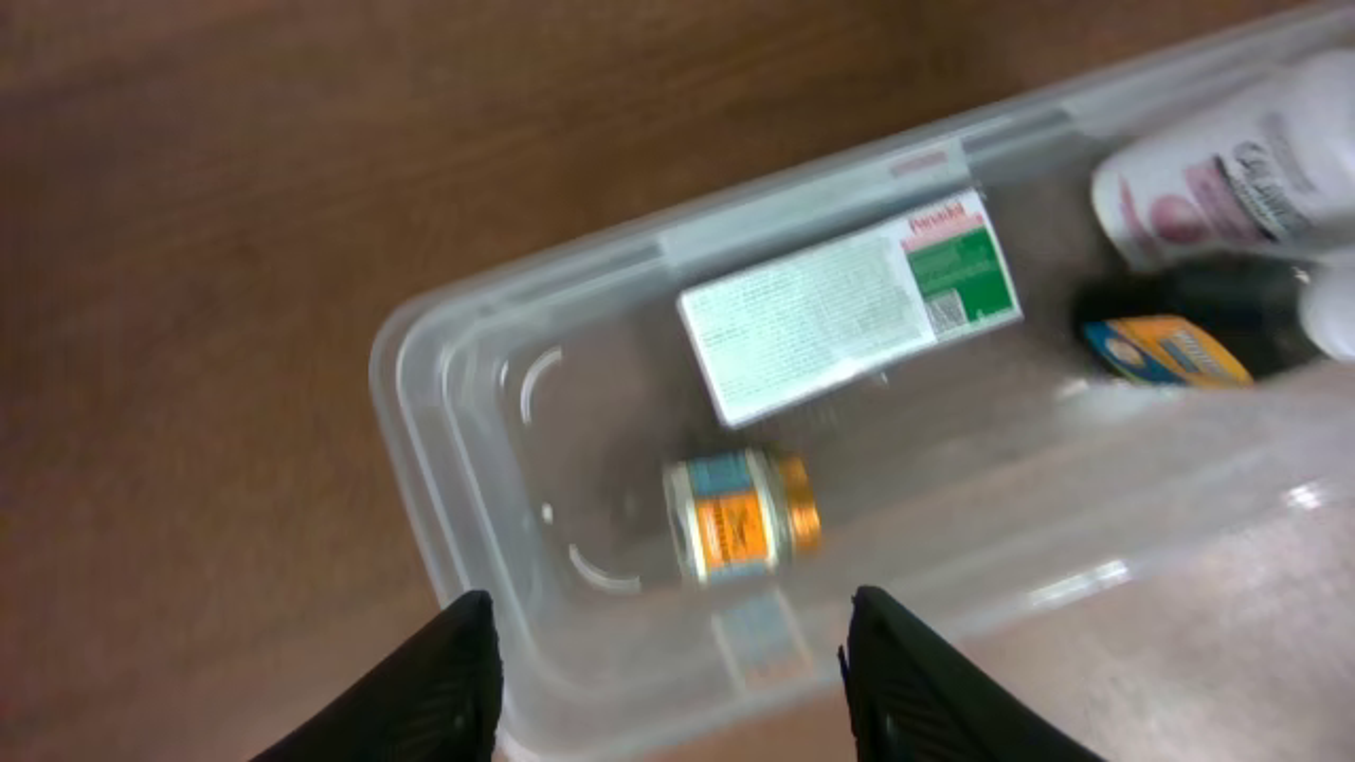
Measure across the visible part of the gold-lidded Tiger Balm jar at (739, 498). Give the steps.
Real size: about 4.4 cm
Edge pixels: (730, 453), (755, 573)
Size in the image = sqrt((755 - 730)^2 + (573 - 453)^2) = 123 px
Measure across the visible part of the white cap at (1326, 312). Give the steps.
Real size: about 2.4 cm
Edge pixels: (1326, 269), (1326, 352)
Size in the image = 352 - 269 = 83 px
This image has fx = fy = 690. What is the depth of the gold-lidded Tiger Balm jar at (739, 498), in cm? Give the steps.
Distance from the camera = focal length * real size / size in the image = 690 * 4.4 / 123 = 24.7 cm
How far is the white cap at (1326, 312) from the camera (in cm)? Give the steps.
Distance from the camera = focal length * real size / size in the image = 690 * 2.4 / 83 = 20.0 cm
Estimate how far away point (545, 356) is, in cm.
27.9
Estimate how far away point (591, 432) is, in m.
0.280
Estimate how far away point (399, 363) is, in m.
0.181
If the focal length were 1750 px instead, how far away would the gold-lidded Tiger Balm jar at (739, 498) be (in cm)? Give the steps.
Distance from the camera = focal length * real size / size in the image = 1750 * 4.4 / 123 = 62.6 cm
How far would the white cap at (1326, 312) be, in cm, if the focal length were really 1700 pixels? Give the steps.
Distance from the camera = focal length * real size / size in the image = 1700 * 2.4 / 83 = 49.2 cm
